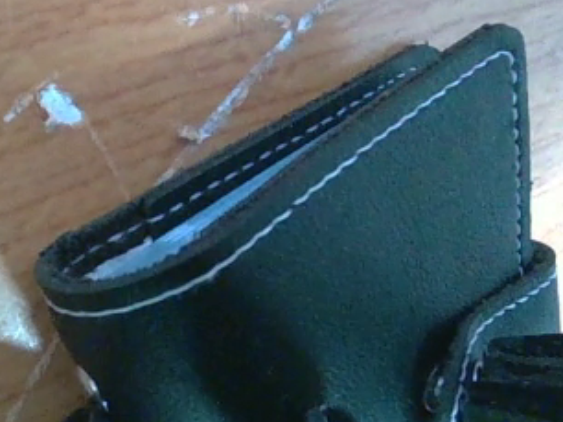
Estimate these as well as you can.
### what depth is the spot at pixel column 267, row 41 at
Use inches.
3.9 in.

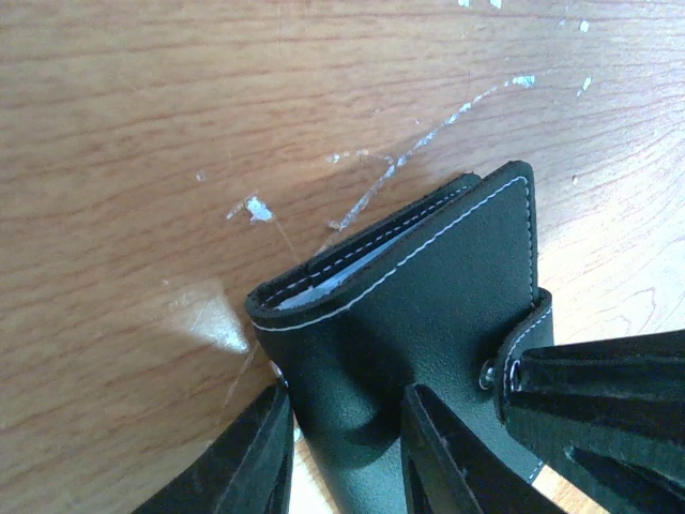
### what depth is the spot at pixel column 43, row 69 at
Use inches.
2.4 in.

